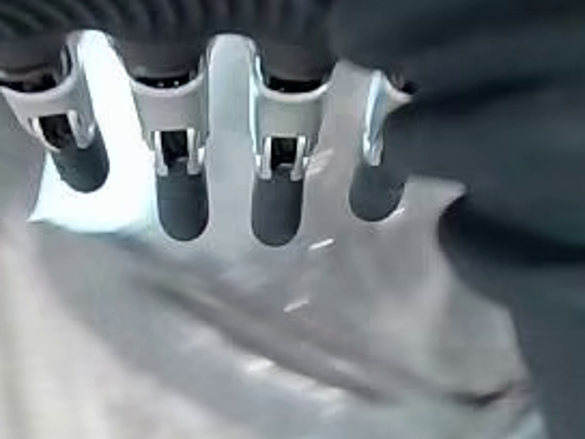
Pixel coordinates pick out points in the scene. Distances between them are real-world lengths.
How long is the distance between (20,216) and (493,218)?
299 mm

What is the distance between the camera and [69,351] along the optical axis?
2.179ft

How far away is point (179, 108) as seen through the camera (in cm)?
13.9

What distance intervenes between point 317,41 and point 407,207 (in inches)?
7.85

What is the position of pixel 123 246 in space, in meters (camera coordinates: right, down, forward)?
(-0.078, 0.013, 0.309)

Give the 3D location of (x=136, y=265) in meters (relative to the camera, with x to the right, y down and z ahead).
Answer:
(-0.074, 0.022, 0.316)

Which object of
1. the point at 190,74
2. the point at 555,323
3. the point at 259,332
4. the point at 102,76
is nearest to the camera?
the point at 555,323

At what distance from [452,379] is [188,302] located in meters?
0.13

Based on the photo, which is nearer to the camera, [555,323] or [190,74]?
[555,323]

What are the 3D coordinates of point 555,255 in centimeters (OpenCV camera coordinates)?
(2.6, 0.4, 6.9)

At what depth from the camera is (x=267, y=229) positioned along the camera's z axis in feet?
0.60

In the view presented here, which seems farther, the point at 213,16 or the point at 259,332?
the point at 259,332

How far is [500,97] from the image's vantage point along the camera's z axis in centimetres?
6.5

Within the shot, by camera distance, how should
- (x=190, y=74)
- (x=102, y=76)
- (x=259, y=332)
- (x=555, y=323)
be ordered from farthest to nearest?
(x=259, y=332), (x=102, y=76), (x=190, y=74), (x=555, y=323)

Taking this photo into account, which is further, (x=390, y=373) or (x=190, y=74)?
(x=390, y=373)

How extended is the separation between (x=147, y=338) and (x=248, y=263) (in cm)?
8.0

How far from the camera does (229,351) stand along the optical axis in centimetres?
33.7

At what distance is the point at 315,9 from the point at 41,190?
26.5cm

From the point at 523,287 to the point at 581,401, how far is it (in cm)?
1.5

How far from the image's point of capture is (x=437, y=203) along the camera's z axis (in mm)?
275

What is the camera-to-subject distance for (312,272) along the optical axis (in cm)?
30.4

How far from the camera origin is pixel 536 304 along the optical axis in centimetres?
7.2

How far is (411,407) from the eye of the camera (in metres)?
0.33
